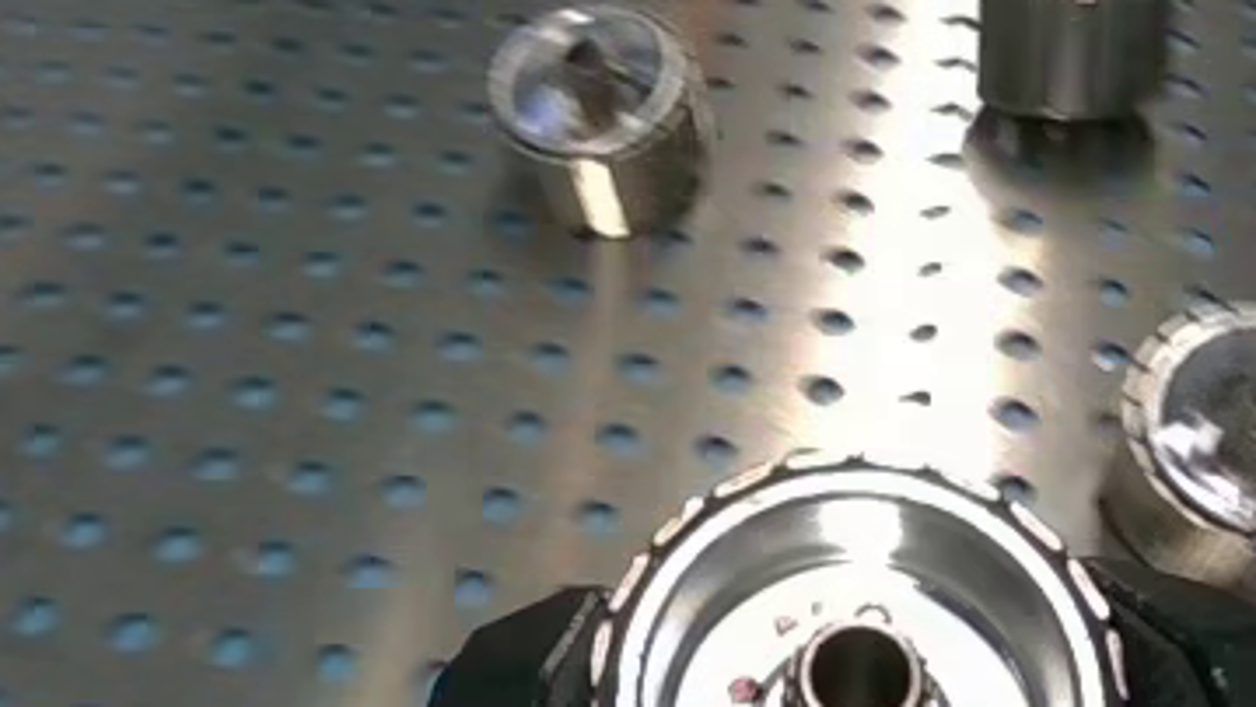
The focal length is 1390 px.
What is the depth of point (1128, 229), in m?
0.248
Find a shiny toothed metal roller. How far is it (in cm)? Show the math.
Position in the image: (1075, 33)
Endpoints: (981, 38), (1166, 38)
Span in pixels = 1166 - 981 = 185 px
Actual span: about 3.3 cm
Depth = focal length * actual span / span in pixels = 1390 * 3.3 / 185 = 24.8 cm
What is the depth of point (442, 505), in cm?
21.3
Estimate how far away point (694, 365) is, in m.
0.230
